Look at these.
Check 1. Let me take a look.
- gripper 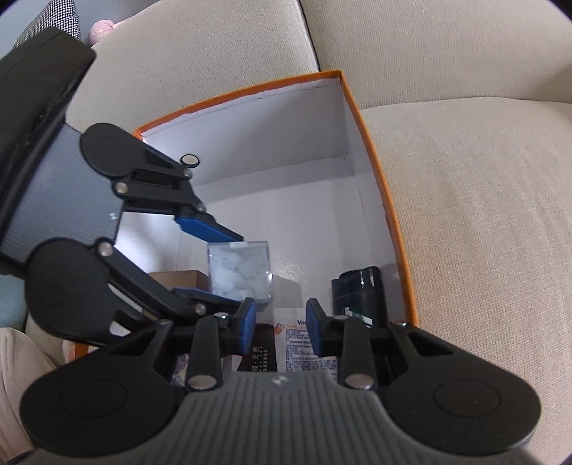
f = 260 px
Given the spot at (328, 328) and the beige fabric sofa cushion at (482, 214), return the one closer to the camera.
The spot at (328, 328) is nearer the lens.

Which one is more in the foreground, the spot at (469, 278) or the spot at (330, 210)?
The spot at (469, 278) is closer to the camera.

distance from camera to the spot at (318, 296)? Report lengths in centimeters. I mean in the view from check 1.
Close to 23.8 cm.

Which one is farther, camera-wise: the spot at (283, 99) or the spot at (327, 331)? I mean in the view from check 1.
That's the spot at (283, 99).

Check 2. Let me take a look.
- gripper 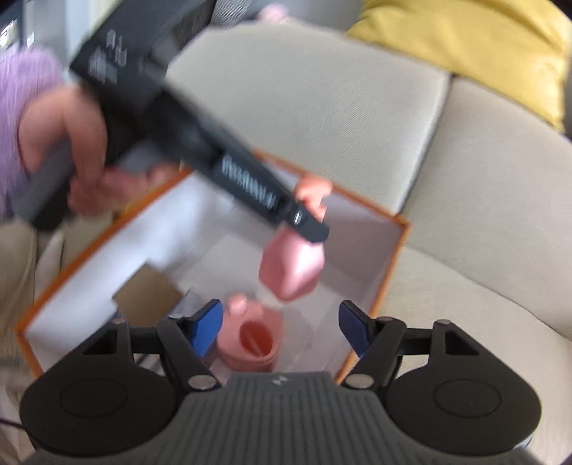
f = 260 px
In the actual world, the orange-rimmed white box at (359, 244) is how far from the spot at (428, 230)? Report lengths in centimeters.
Roughly 19.2 cm in a straight line.

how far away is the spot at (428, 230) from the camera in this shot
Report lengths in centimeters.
Roughly 39.9 cm from the viewpoint.

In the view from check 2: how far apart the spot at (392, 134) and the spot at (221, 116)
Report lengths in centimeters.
They're about 34.2 cm apart.

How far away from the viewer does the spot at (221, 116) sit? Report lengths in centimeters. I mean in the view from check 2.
The camera is 50.8 cm from the spot at (221, 116).

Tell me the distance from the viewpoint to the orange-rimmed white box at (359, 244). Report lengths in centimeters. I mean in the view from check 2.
Roughly 28.6 cm from the viewpoint.

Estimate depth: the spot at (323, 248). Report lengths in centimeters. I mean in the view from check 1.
Roughly 25.9 cm.

